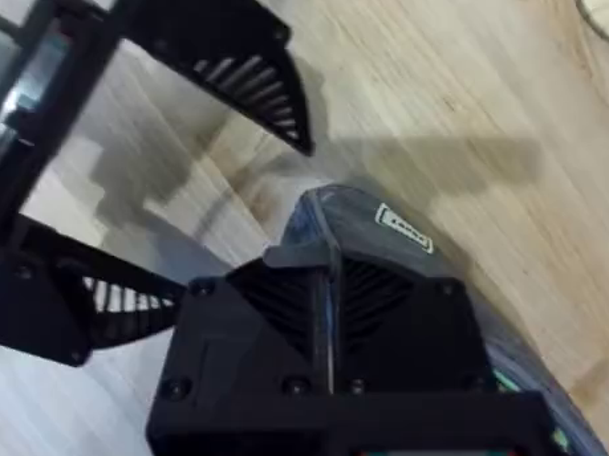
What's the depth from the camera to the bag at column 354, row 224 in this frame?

about 9.2 inches

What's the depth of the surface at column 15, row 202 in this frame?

about 7.2 inches

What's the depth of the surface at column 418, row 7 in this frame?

about 11.9 inches

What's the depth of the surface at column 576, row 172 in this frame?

about 12.1 inches

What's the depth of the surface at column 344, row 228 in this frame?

about 8.9 inches

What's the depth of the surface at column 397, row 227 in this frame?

about 9.9 inches

